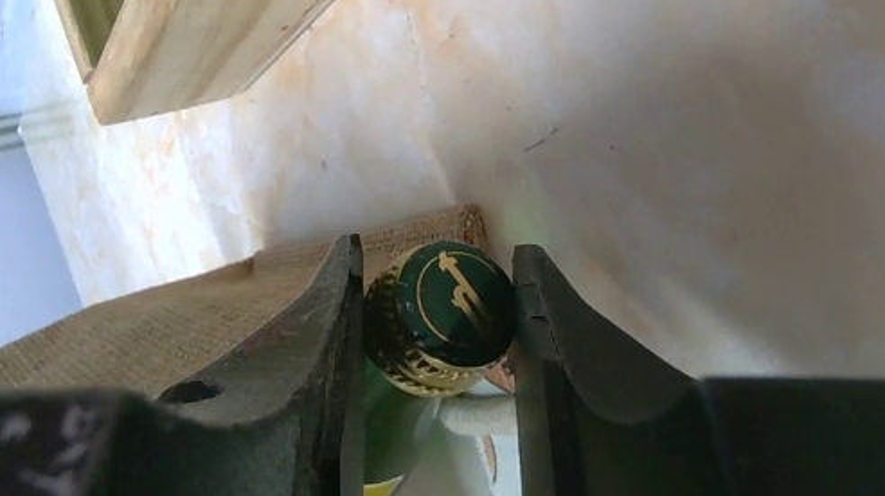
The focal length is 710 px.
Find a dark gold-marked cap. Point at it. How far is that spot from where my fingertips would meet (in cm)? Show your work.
Where the fingertips would meet: pixel (457, 256), depth ≈ 14.9 cm
Dark gold-marked cap: pixel (441, 308), depth ≈ 12.6 cm
Forward = object depth - fingertip depth = 12.6 - 14.9 = -2.3 cm
Right of the fingertips ≈ -0.2 cm
Down from the fingertips ≈ 0.6 cm
Straight-line distance = sqrt(forward^2 + right^2 + down^2) = sqrt((-2.3)^2 + (-0.2)^2 + 0.6^2) = 2.4 cm
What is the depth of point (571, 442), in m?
0.073
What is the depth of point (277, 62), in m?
0.244
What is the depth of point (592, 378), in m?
0.077
